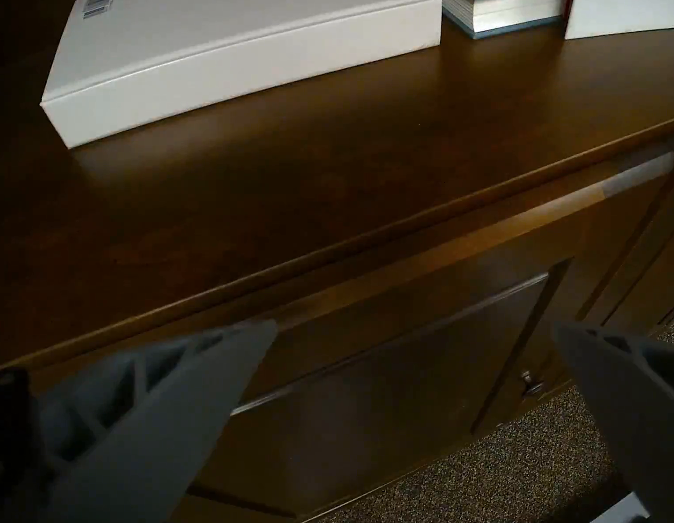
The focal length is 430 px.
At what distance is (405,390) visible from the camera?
32.7cm

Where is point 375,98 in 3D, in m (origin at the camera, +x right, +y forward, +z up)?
(0.020, 0.238, 0.093)

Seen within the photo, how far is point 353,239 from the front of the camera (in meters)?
0.186

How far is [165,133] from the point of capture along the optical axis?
24.1 cm

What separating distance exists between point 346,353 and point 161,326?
0.088 metres

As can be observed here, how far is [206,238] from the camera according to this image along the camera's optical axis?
196 millimetres

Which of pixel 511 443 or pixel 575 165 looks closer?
pixel 575 165

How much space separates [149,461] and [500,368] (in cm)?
37.5

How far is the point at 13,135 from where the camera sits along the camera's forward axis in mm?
261

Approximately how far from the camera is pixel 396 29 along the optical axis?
0.245 m

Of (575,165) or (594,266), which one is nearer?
(575,165)

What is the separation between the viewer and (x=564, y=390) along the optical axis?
0.834m

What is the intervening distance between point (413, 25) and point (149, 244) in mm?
196

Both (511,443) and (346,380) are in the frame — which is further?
(511,443)

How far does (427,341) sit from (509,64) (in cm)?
18.3

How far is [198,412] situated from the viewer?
9.1cm

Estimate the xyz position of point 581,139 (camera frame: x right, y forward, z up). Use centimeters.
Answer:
(12.8, 20.2, 6.3)

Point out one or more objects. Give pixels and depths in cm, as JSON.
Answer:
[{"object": "cabinet doors", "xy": [399, 358], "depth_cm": 26.5}, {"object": "shelf", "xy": [399, 162], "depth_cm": 20.8}]
